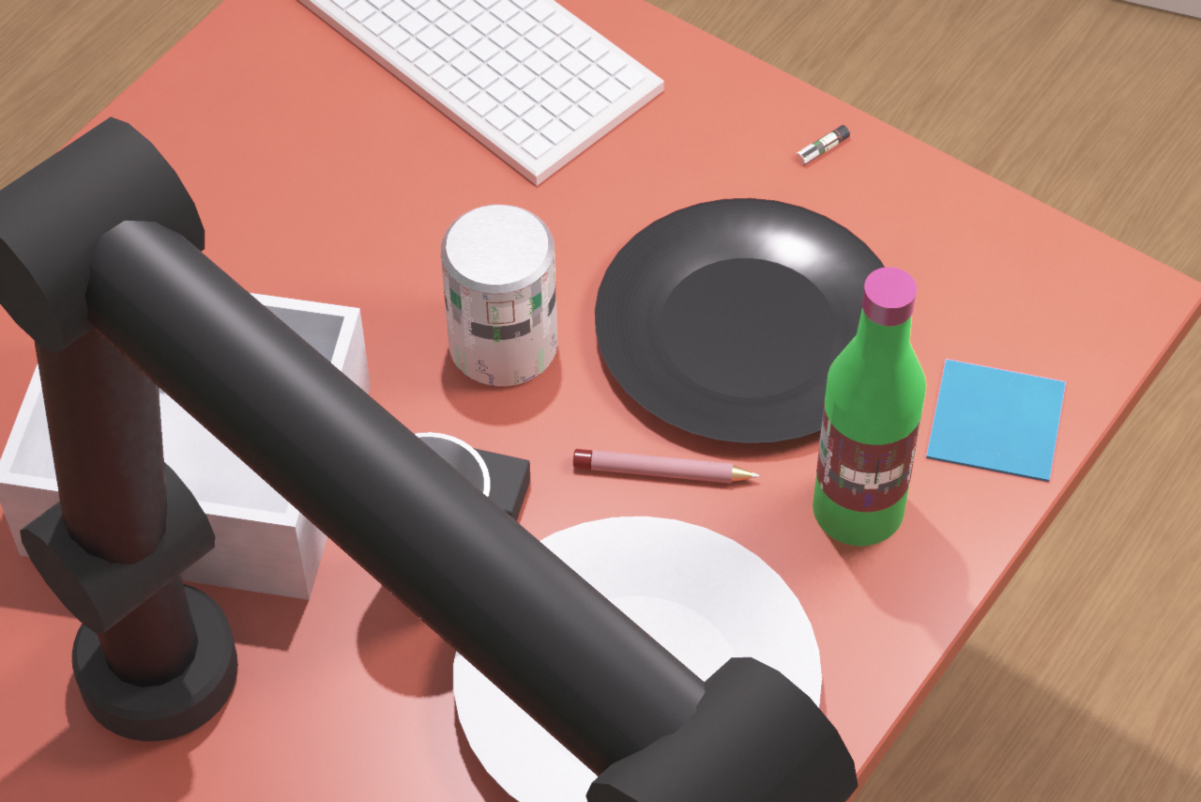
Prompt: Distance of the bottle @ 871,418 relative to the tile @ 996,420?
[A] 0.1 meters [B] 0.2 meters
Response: [B]

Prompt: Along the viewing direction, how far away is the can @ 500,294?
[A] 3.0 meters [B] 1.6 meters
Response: [B]

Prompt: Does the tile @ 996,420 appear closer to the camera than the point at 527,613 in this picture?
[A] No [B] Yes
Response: [A]

